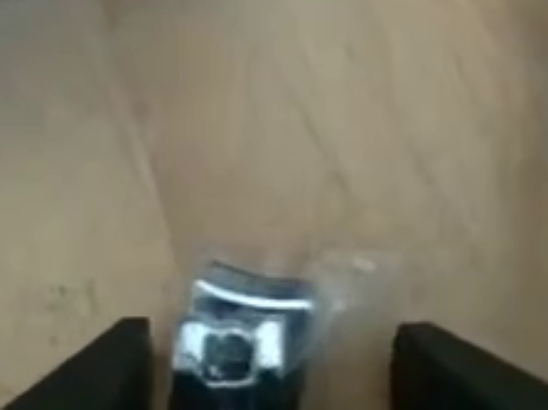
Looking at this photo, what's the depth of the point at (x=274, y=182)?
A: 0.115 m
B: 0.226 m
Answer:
A
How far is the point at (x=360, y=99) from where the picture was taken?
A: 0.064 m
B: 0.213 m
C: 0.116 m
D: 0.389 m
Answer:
C
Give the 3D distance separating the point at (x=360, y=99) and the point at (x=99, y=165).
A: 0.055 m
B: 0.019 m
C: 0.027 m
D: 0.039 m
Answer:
D
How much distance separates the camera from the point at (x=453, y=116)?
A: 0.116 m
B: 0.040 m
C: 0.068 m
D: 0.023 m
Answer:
A
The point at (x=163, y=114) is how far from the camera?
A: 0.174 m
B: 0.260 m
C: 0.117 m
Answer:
C
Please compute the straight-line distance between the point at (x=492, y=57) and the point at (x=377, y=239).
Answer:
0.031 m
